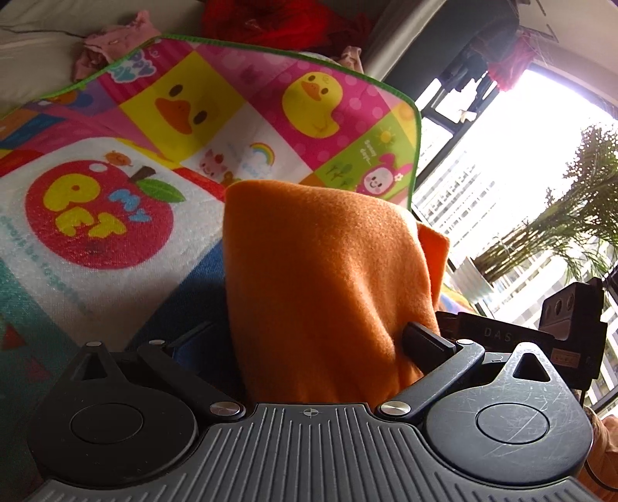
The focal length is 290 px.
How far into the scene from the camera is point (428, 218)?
8.613 ft

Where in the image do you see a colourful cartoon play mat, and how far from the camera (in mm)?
(96, 216), 166 mm

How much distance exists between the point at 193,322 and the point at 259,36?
846mm

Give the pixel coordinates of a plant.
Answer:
(559,231)

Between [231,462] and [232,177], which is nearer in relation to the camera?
[231,462]

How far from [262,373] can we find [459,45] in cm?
136.8

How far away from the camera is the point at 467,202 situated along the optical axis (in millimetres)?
2301

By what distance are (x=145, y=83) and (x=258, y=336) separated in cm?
57.6

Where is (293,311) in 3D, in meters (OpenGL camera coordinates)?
(-0.006, -0.022, -0.117)

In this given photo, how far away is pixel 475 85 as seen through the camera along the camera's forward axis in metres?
1.939

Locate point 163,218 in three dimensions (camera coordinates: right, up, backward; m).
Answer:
(-0.116, 0.030, -0.207)

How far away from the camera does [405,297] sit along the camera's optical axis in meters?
0.136

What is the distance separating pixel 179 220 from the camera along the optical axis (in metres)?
0.218

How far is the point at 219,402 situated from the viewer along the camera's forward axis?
0.064 m

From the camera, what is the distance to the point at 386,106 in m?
0.476

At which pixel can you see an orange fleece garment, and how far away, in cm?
[320, 270], 11.8 cm

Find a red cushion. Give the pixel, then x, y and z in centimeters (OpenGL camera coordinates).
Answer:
(270,19), at (-12.1, 73.2, -66.3)

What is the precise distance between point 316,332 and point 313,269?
0.026 metres

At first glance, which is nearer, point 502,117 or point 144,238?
point 144,238

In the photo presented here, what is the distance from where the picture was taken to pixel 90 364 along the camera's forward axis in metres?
0.071

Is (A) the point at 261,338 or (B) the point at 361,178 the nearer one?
(A) the point at 261,338
